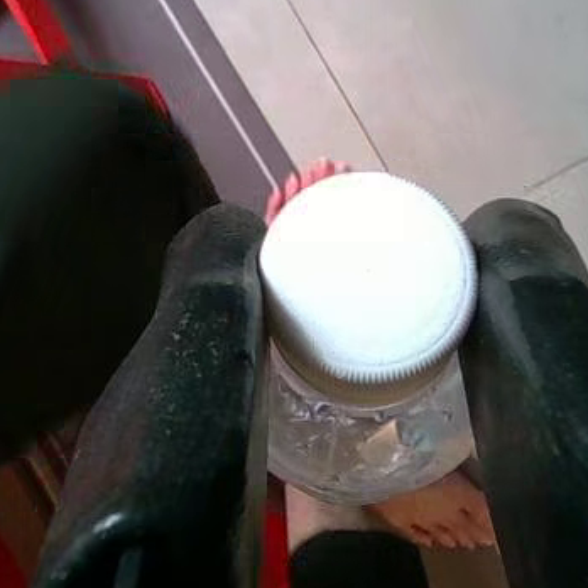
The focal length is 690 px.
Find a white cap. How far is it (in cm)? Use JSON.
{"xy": [365, 261], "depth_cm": 8.4}
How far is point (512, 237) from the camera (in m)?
0.085
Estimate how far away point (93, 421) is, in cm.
6.2
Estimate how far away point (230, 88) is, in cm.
71.8
